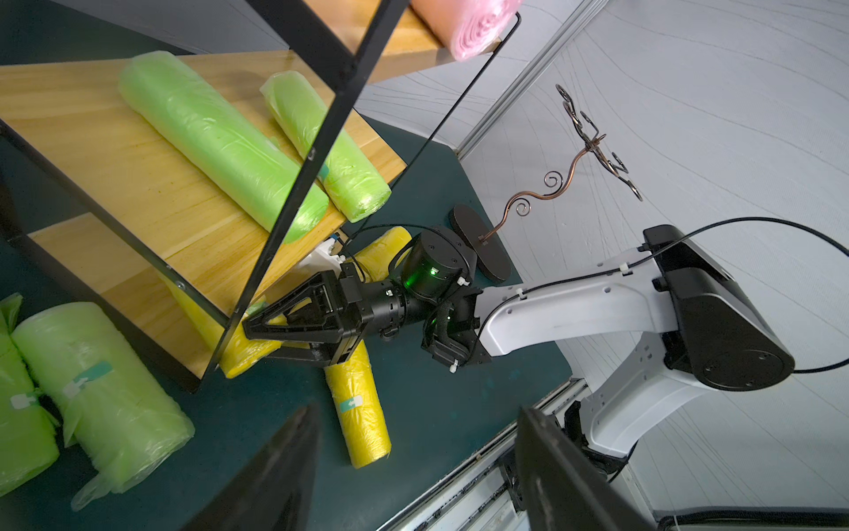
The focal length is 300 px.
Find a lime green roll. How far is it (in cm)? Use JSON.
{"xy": [163, 89], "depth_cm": 19.5}
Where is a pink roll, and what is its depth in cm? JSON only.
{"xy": [467, 23], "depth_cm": 12.9}
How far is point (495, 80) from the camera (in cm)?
85.5
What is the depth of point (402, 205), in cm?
65.6
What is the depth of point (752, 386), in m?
0.243
